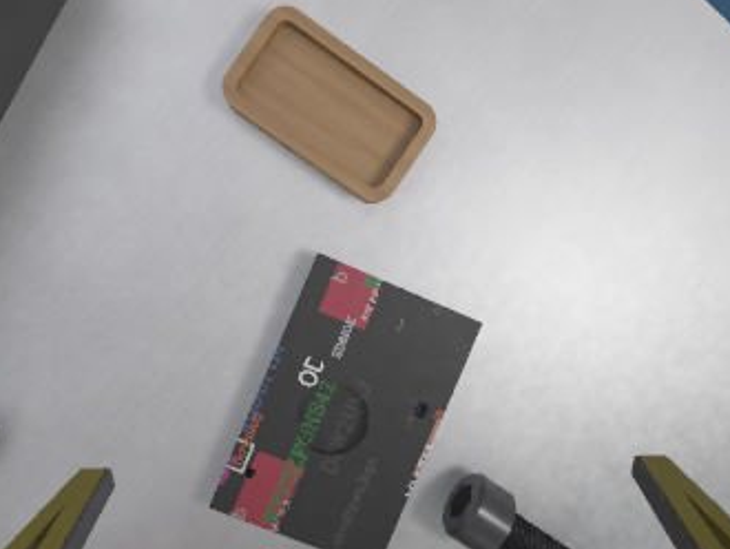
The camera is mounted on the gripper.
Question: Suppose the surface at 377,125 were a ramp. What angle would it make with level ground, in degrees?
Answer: 0°

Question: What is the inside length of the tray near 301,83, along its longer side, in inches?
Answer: 3.0 in

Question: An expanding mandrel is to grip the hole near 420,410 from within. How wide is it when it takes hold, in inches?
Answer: 0.3 in

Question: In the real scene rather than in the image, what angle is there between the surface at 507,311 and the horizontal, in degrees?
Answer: 0°

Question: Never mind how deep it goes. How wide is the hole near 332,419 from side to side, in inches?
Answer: 1.3 in

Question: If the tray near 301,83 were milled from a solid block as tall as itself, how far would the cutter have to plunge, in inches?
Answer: 0.3 in

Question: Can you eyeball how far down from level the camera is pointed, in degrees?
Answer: 84°

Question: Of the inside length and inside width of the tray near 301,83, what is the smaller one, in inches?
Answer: 1.5 in

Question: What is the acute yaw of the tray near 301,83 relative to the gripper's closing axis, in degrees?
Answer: 36°

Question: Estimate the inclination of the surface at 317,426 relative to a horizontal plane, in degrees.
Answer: 0°

